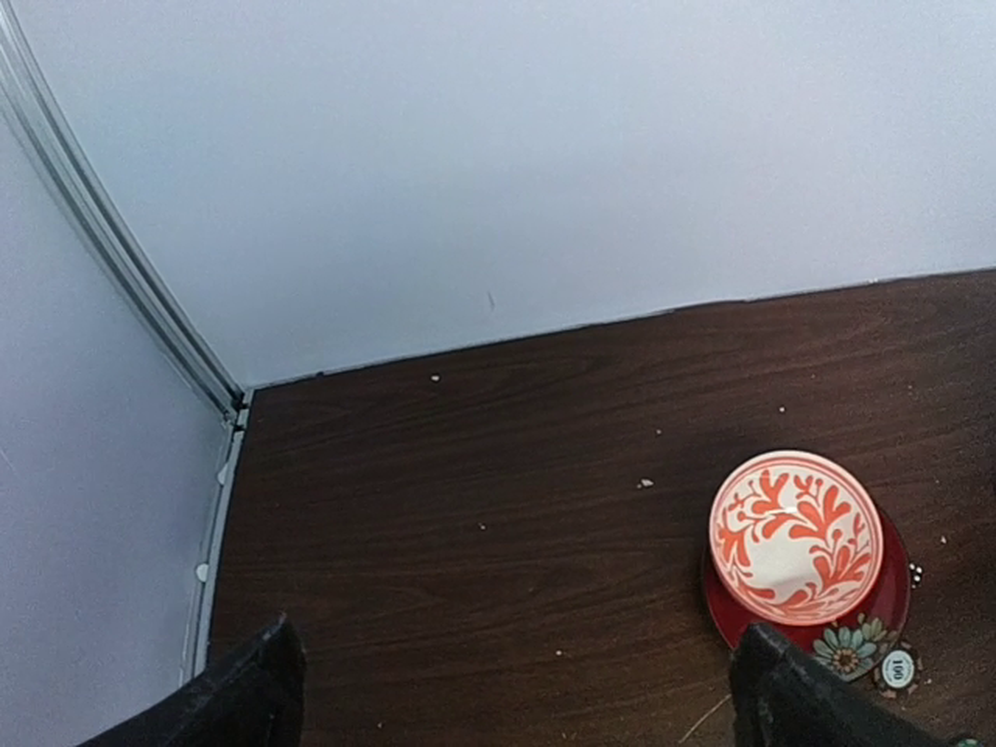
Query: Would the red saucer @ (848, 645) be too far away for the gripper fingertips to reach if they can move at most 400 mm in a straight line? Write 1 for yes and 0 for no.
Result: 0
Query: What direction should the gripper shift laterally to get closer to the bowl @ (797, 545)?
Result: Right
